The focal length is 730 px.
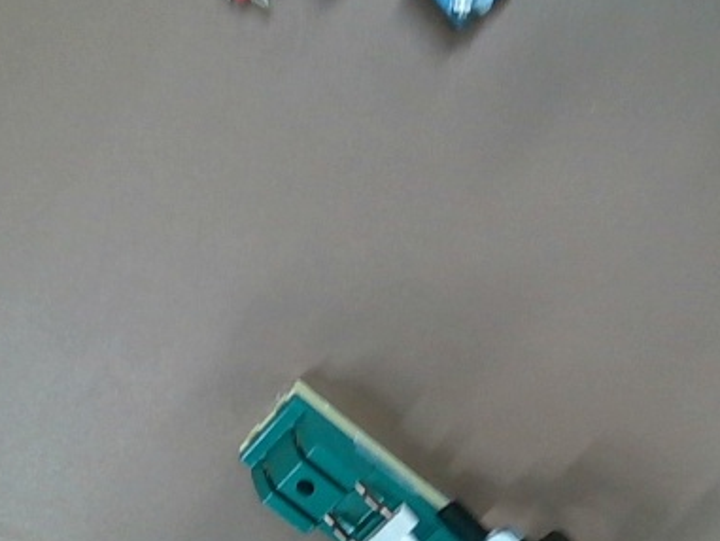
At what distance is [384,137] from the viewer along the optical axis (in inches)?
13.52

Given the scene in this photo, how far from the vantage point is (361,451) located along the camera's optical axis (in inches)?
13.97

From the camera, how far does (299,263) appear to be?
0.36 meters

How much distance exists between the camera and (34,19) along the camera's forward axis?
0.34 m

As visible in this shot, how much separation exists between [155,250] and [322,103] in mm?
107

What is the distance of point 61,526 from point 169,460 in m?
0.07

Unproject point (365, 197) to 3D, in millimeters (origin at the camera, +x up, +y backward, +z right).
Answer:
(34, -350, 3)

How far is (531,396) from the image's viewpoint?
0.37m

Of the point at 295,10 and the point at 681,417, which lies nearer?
the point at 295,10

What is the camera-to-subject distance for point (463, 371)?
36.6 centimetres

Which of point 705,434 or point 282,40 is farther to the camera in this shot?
point 705,434

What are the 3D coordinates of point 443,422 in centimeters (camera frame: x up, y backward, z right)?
(-7.9, -37.2, 4.3)

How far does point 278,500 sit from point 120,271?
13.5 cm

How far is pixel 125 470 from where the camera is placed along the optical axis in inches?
15.09

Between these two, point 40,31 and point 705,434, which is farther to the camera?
point 705,434

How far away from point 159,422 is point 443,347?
15.1cm

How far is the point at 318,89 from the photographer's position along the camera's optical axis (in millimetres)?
340

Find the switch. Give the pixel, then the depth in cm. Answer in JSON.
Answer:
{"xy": [335, 498], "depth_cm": 33.3}
